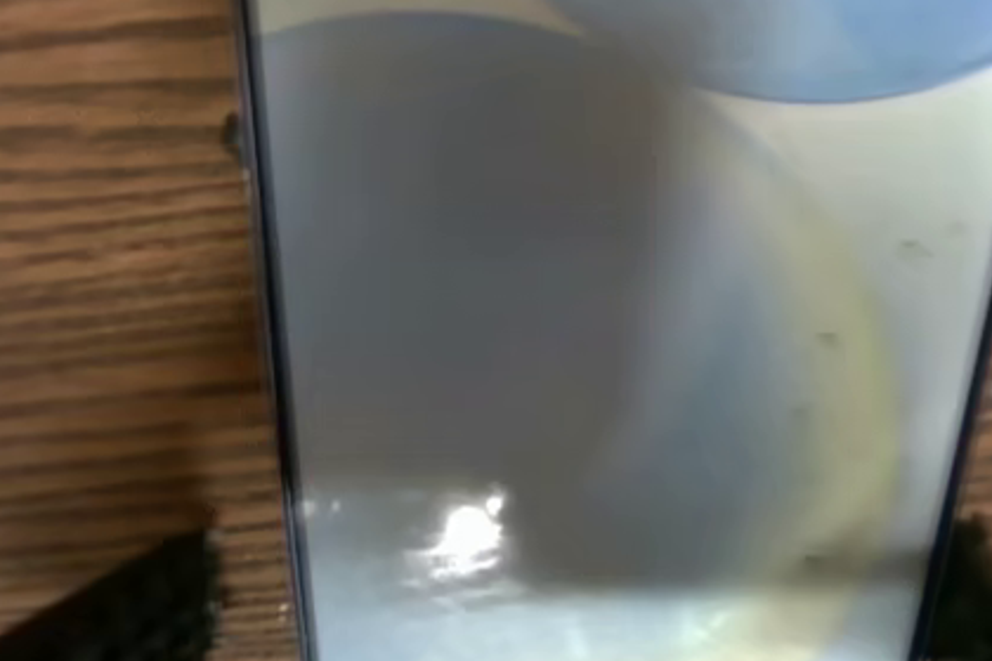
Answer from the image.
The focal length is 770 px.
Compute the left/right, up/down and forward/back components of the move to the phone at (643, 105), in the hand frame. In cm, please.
1.1 centimetres to the right, 5.7 centimetres up, 0.4 centimetres forward

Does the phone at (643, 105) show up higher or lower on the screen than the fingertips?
higher

